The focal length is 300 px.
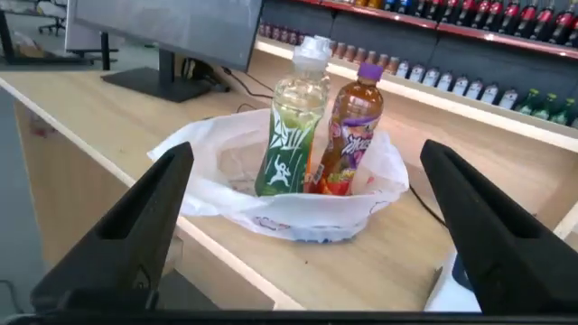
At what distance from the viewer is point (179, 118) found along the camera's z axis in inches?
25.43

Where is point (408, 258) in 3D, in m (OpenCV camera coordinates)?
(0.163, 0.126, 0.398)

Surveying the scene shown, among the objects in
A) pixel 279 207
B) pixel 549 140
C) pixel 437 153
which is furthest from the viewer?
pixel 549 140

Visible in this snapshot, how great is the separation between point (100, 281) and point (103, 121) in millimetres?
596

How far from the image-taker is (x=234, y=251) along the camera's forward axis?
34.1cm

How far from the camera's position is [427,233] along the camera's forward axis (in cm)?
46.0

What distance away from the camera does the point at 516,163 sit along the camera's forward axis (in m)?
0.580

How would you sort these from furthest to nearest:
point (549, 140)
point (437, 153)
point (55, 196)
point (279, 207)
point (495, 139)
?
1. point (55, 196)
2. point (495, 139)
3. point (549, 140)
4. point (279, 207)
5. point (437, 153)

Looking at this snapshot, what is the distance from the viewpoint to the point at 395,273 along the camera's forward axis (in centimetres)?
36.7

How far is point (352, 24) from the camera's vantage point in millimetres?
2045

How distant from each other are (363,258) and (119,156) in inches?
15.61

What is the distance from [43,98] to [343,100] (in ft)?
1.984

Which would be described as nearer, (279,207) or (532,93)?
(279,207)

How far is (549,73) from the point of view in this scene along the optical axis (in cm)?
165.0

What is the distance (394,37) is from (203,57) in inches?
64.92

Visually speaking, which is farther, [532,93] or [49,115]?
[532,93]

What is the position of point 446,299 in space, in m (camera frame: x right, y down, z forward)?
(0.154, 0.130, 0.287)

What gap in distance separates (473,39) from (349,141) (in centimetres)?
186.5

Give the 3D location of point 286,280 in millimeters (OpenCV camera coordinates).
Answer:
(-1, 125, 322)

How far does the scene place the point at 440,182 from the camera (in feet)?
0.366

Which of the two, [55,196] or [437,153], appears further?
[55,196]

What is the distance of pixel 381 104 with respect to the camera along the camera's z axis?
1.240 feet

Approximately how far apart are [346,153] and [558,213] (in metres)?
0.392
